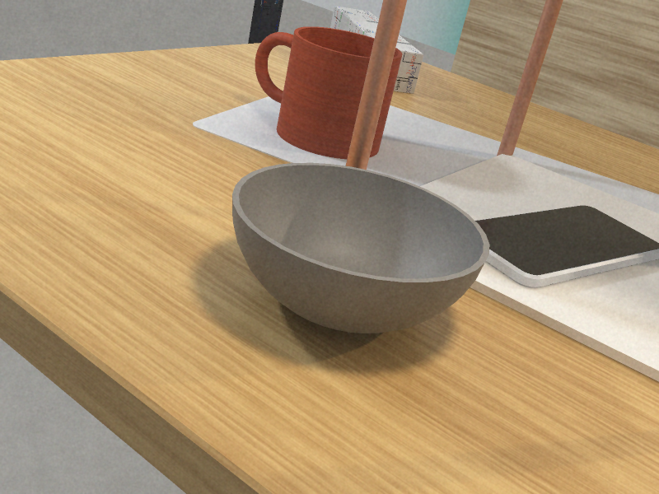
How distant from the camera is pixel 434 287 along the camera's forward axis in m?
0.33

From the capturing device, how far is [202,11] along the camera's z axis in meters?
5.20

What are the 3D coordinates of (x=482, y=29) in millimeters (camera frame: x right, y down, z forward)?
(233, -332, 1205)

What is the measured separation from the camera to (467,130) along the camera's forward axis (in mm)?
717

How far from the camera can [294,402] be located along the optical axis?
12.54 inches

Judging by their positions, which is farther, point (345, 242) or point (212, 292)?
point (345, 242)

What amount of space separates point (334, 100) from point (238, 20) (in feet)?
15.87

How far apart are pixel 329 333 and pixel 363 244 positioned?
3.01 inches

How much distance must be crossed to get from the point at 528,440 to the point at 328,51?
0.32 metres

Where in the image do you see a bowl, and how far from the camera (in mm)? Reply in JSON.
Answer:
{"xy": [355, 240], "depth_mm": 432}

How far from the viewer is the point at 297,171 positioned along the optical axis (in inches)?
16.52

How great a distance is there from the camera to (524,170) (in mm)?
628

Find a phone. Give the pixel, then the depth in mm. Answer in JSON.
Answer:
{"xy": [563, 244], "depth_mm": 484}

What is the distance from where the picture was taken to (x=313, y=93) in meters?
0.56

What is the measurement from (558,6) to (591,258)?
22.8 cm

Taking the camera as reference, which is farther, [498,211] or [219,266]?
[498,211]

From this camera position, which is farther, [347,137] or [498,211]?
[347,137]

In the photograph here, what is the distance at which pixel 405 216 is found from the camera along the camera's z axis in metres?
0.43

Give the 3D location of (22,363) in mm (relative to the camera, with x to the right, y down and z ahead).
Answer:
(-658, 250, 1693)
